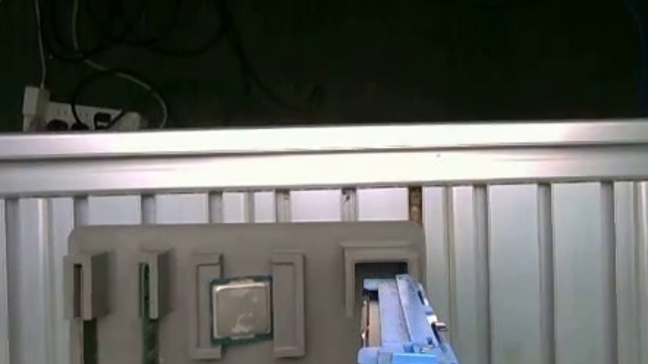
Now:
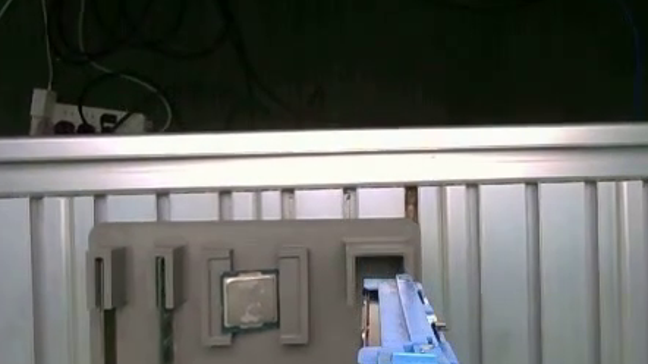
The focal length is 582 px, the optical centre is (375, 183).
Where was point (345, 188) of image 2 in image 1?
[344, 189]
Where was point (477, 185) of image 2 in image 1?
[485, 186]
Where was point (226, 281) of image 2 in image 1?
[216, 288]
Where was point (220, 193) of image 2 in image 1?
[210, 193]
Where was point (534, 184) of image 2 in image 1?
[546, 184]
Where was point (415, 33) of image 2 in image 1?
[416, 30]
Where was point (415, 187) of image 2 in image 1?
[419, 187]
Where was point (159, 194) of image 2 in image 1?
[144, 195]
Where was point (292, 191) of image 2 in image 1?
[287, 192]
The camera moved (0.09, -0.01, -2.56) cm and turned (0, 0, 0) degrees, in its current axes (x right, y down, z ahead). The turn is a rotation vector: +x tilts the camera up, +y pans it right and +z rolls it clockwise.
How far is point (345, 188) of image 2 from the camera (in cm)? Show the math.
Same point in image 1: (344, 189)
Lens distortion: small
With the camera's turn undone = (344, 189) rotated by (0, 0, 0) degrees = (344, 189)
Disparity in x = 344 − 345 = -1 px, too small to triangulate
Depth by eye ≈ 37.7 cm
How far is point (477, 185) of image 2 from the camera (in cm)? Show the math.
Same point in image 1: (485, 186)
Lens distortion: small
With the camera's turn undone = (485, 186) rotated by (0, 0, 0) degrees = (485, 186)
Disparity in x = 485 − 477 = 8 px, too small to triangulate
Depth by eye ≈ 38.2 cm
